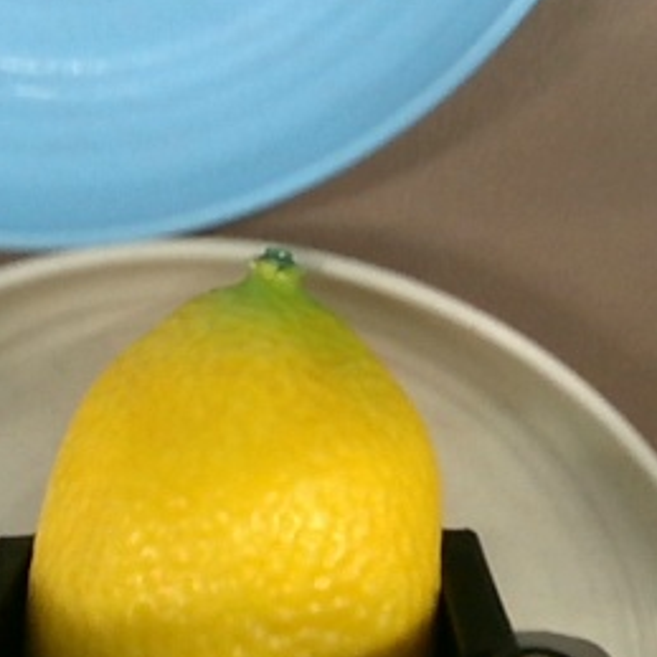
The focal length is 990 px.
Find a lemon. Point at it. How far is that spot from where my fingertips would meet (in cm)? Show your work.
Where the fingertips would meet: pixel (236, 569), depth ≈ 16.4 cm
Lemon: pixel (234, 574), depth ≈ 12.0 cm
Ahead = object depth − fingertip depth = 12.0 − 16.4 = -4.4 cm
Right of the fingertips ≈ 0.3 cm
Down from the fingertips ≈ -1.5 cm
Distance = √(ahead² + right² + down²) = √((-4.4)² + 0.3² + (-1.5)²) = 4.7 cm
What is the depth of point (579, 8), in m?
0.175
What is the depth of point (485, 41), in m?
0.153
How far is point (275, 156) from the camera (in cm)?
16.6
